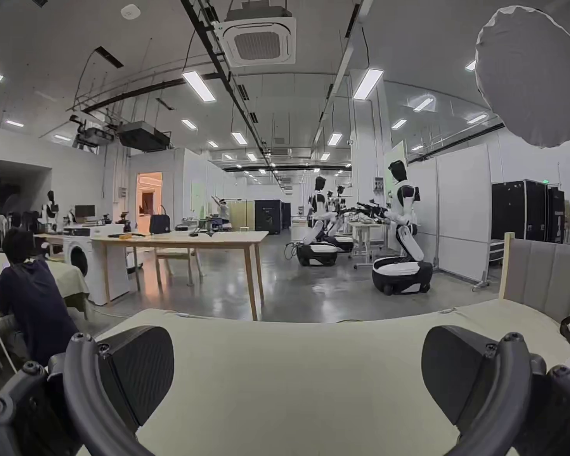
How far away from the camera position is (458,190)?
235.4cm

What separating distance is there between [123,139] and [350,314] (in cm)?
721.6

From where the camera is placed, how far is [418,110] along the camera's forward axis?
6.281 metres

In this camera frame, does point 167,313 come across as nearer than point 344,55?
Yes

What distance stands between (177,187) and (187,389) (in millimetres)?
6851

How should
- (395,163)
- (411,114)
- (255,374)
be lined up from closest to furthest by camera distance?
(255,374)
(395,163)
(411,114)

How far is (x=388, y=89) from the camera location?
18.606 feet

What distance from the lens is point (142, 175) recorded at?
6.553m

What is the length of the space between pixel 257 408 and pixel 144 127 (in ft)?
22.186

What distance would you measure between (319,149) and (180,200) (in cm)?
551.5

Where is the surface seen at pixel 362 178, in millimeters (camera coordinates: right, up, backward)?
(2075, 1340, -5595)

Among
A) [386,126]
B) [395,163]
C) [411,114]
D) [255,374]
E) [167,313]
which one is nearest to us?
[255,374]

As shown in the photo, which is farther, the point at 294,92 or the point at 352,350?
the point at 294,92

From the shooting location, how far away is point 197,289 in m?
2.640

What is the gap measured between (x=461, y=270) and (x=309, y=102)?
6980 millimetres

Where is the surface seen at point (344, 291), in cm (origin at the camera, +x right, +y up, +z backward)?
(71.3, -77.4, -254.4)

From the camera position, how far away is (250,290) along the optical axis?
1755 mm

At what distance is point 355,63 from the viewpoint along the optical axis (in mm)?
4659

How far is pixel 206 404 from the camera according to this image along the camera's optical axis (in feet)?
1.450

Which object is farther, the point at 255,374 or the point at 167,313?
the point at 167,313

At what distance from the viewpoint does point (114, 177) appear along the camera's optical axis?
18.750 feet

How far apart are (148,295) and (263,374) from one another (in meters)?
2.373

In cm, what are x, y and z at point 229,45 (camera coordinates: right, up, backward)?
(-80.1, 247.9, -226.9)
